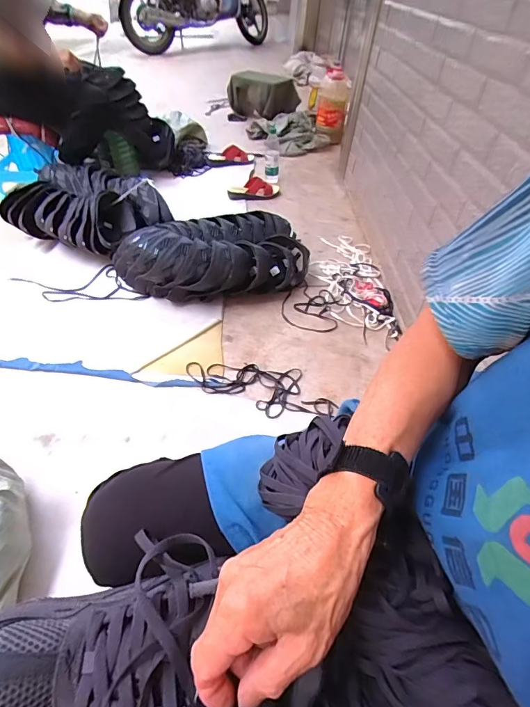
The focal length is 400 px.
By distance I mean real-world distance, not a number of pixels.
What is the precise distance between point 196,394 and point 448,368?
75.9 centimetres

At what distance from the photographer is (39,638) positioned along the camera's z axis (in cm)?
24.5

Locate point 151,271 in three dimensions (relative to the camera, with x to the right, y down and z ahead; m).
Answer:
(-0.322, -0.233, 1.137)

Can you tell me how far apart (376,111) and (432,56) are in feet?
1.654

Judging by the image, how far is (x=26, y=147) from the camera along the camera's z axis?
1.715 metres

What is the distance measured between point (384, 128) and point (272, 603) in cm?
171.9

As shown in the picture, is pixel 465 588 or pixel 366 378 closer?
pixel 465 588

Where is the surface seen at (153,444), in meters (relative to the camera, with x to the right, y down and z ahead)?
(-0.252, 0.205, 0.902)

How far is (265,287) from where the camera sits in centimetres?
127.4

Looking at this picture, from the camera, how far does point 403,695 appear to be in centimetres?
26.0

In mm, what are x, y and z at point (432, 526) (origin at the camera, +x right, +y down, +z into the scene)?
(115, 118, 272)

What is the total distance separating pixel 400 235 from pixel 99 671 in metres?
1.289

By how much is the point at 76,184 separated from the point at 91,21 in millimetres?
830

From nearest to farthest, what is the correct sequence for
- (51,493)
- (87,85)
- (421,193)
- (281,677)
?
(281,677)
(51,493)
(421,193)
(87,85)

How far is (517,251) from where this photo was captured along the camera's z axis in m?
0.237

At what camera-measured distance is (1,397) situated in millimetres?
966

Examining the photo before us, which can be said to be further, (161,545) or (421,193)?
(421,193)

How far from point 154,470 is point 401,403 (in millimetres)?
225

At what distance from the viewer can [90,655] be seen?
243 mm

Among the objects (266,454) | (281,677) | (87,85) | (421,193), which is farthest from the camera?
(87,85)

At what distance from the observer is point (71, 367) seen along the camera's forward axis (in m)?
1.016

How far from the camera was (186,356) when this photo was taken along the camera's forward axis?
1.061 m

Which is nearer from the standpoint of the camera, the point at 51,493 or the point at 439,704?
the point at 439,704
